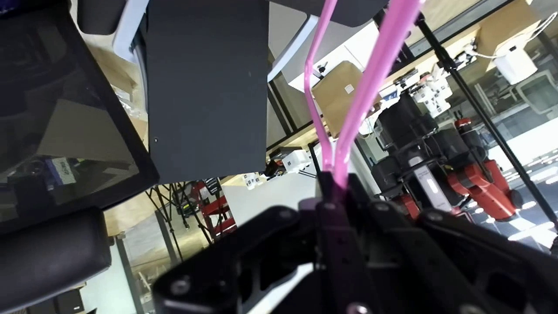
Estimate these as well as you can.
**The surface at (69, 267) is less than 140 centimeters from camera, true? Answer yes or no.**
yes

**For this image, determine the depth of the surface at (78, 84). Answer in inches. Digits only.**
30.0

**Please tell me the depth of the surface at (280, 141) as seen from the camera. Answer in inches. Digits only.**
77.2

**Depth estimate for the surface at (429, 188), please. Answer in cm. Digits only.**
226.7

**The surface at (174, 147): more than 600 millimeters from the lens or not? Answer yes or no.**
yes

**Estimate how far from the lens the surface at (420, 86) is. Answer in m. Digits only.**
1.921

